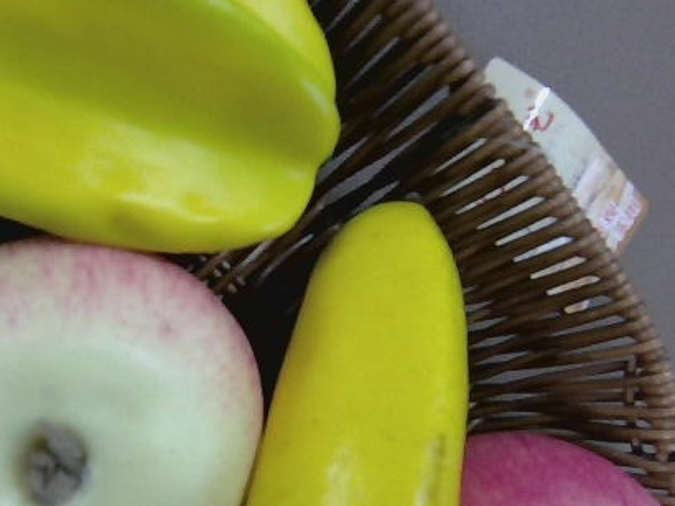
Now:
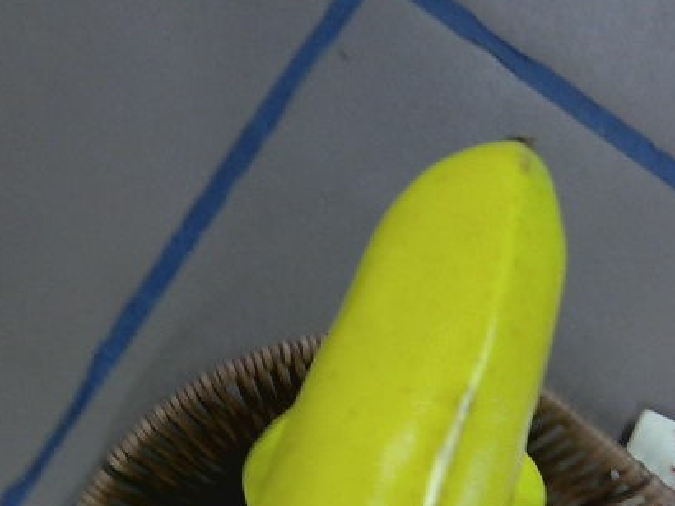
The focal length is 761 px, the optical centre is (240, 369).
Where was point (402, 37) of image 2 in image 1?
out of view
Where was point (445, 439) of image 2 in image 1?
moved
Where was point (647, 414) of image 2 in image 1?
[495, 65]
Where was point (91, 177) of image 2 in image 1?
out of view
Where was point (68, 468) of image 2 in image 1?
out of view
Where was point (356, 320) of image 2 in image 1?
moved
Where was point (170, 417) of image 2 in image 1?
out of view
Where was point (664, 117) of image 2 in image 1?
out of view
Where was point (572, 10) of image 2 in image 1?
out of view
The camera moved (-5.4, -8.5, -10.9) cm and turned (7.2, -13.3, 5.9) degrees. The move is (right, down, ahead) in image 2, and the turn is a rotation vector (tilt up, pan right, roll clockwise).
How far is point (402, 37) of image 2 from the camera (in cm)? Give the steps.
In image 1: out of view, so can't triangulate
Depth ≈ 30.4 cm
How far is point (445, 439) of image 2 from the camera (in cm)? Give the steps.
In image 1: it moved, so can't triangulate
Depth ≈ 12.3 cm
